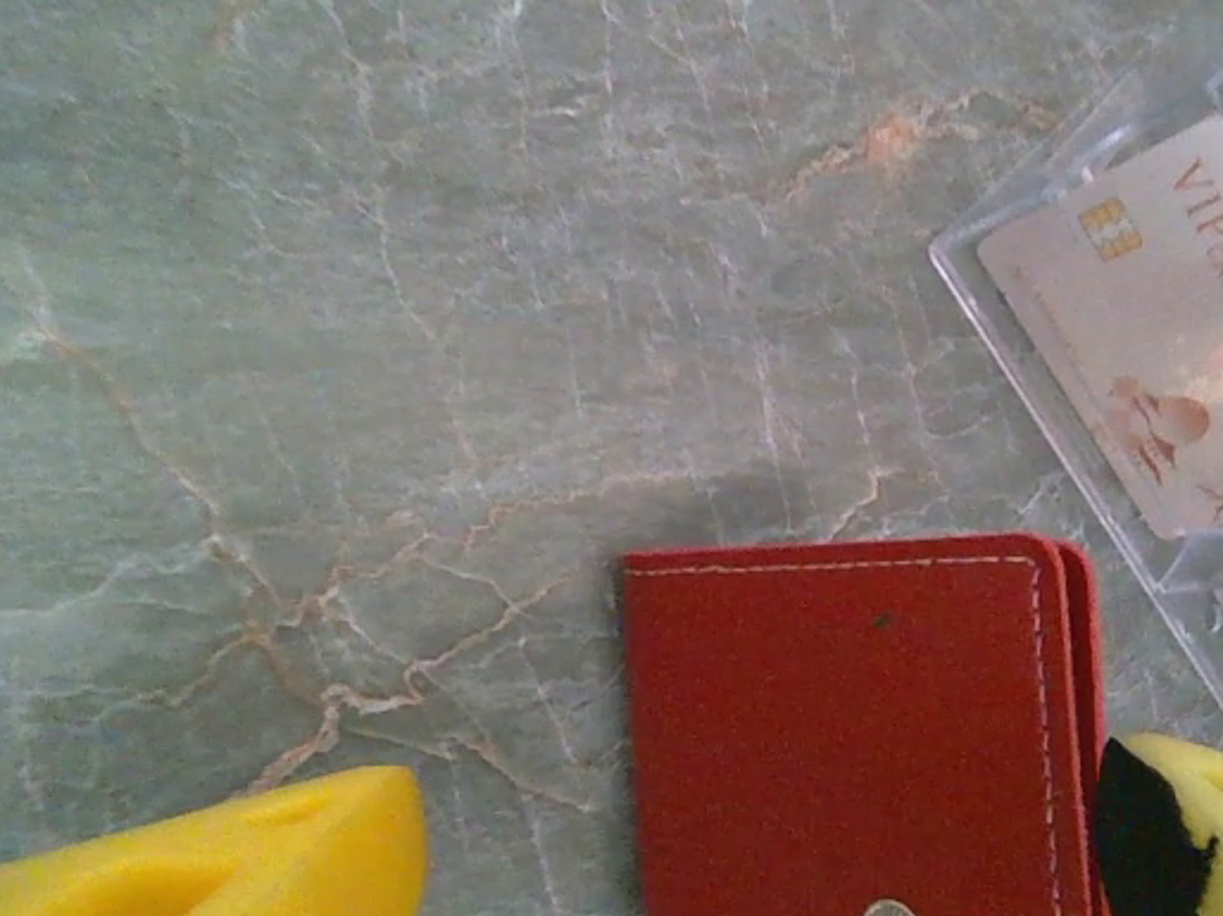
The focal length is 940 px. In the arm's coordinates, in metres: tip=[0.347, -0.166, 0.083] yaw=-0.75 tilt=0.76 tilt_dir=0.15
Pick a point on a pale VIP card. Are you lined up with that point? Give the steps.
Pale VIP card: at (1167, 296)
Where the gripper would land if lowered straight down: (544, 696)
Error right in the image ≈ 0.119 m
Error up in the image ≈ 0.074 m
Image right, in the arm's axes = (cos(yaw), sin(yaw)) = (cos(-0.75), sin(-0.75)) = (0.732, -0.682)
Image up, in the arm's axes = (-sin(yaw), cos(yaw)) = (0.682, 0.732)
Move = error right · image right + error up · image up = 0.119 · (0.732, -0.682) + 0.074 · (0.682, 0.732) = (0.138, -0.027) m
Target = tip + move = (0.347, -0.166) + (0.138, -0.027) = (0.485, -0.193) m
Distance to move = √(0.138² + (-0.027)²) = 0.141 m
Lined up (within 0.02 m)? 0.141 ≥ 0.02, so no
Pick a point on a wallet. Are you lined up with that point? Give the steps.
Wallet: at (869, 729)
Where the gripper would land if lowered straight down: (544, 696)
Error right in the image ≈ 0.030 m
Error up in the image ≈ -0.001 m
Image right, in the arm's axes = (cos(yaw), sin(yaw)) = (cos(-0.75), sin(-0.75)) = (0.732, -0.682)
Image up, in the arm's axes = (-sin(yaw), cos(yaw)) = (0.682, 0.732)
Move = error right · image right + error up · image up = 0.030 · (0.732, -0.682) + (-0.001) · (0.682, 0.732) = (0.021, -0.021) m
Target = tip + move = (0.347, -0.166) + (0.021, -0.021) = (0.368, -0.187) m
Distance to move = √(0.021² + (-0.021)²) = 0.030 m
Lined up (within 0.02 m)? 0.030 ≥ 0.02, so no
